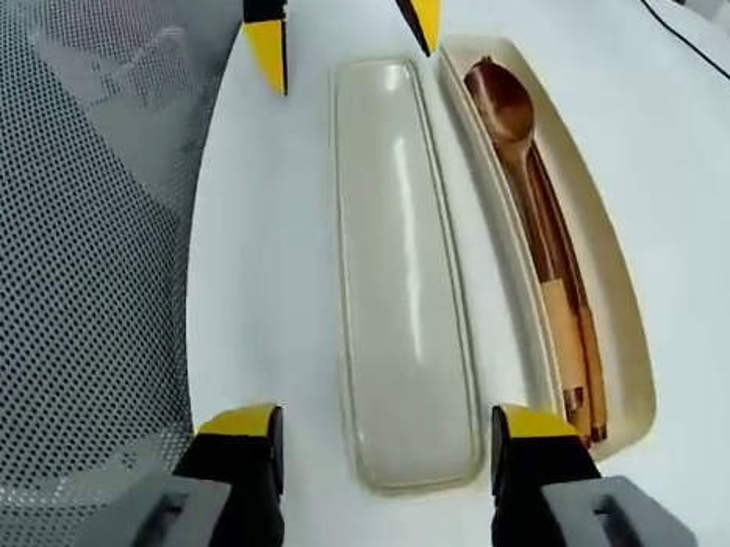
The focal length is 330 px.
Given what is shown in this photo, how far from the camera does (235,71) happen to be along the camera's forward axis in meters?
0.203

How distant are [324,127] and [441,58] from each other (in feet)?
0.297

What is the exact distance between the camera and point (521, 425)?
0.274 ft

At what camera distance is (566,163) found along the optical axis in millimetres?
139

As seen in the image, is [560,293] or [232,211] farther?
[232,211]

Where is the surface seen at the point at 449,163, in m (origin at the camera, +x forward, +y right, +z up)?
(0.159, 0.043, 0.057)

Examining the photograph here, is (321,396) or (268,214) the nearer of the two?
(321,396)

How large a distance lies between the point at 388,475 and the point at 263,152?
0.175 metres

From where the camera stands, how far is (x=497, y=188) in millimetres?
136

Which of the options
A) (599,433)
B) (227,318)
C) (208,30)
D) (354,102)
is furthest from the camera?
(208,30)

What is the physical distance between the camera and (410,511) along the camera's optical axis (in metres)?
0.112

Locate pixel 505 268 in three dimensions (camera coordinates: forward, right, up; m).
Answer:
(0.140, 0.064, 0.002)

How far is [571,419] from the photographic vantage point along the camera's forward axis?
10.6 cm

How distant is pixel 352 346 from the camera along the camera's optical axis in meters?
0.136

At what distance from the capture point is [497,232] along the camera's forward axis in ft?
0.478

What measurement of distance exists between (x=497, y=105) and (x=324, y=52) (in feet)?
0.434

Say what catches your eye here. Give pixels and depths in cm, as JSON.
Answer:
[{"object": "case", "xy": [613, 288], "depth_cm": 11.8}, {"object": "lid", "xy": [402, 272], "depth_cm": 14.4}]

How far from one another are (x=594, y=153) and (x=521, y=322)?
12.2cm
